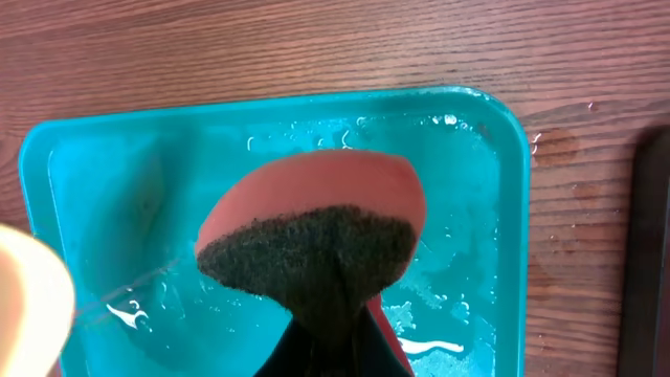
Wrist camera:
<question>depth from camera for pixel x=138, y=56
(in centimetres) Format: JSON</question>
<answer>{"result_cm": 27.2}</answer>
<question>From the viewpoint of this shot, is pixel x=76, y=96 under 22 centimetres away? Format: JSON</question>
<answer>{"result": false}</answer>
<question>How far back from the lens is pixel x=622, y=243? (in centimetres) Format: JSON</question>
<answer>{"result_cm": 20.9}</answer>
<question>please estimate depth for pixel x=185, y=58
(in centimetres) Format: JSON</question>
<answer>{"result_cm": 26.2}</answer>
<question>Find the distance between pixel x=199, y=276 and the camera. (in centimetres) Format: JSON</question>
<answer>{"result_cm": 28.9}</answer>
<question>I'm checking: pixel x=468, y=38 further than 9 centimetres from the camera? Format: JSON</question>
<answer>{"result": true}</answer>
